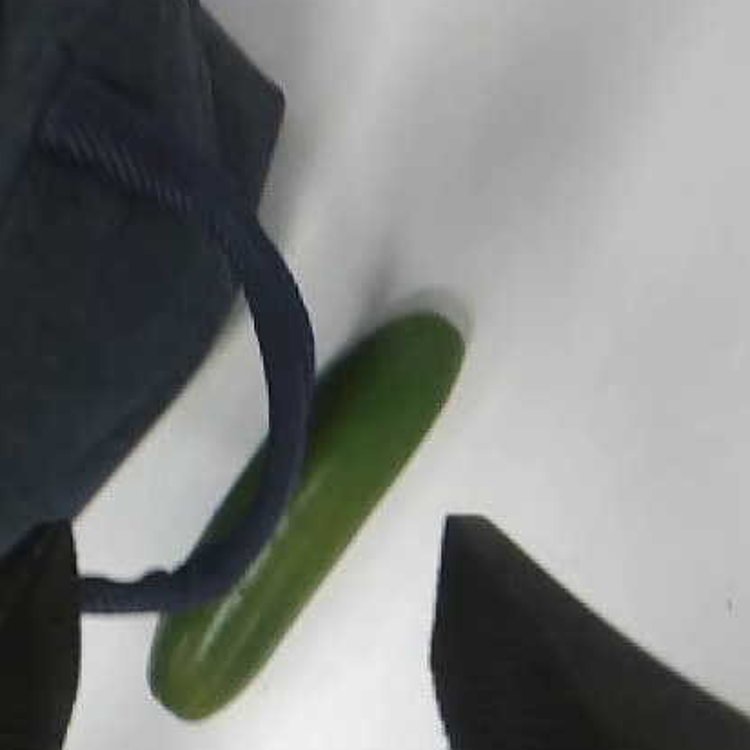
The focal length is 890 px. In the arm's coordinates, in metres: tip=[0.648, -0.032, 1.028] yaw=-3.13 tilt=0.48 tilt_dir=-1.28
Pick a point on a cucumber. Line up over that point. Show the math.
Cucumber: at (316, 509)
Spot straight below the gripper: (324, 483)
Offset right in the image: about -0.003 m
Offset up in the image: about -0.009 m
Image right, in the arm's axes = (cos(yaw), sin(yaw)) = (cos(-3.13), sin(-3.13)) = (-1.000, -0.012)
Image up, in the arm's axes = (-sin(yaw), cos(yaw)) = (0.012, -1.000)
Move = offset right * image right + offset up * image up = -0.003 * (-1.000, -0.012) + (-0.009) * (0.012, -1.000) = (0.003, 0.009) m
Goal = tip + move = (0.648, -0.032) + (0.003, 0.009) = (0.651, -0.023) m
Distance to move = sqrt(0.003^2 + 0.009^2) = 0.009 m
Lined up before moving (within 0.02 m)? 0.009 < 0.02, so yes
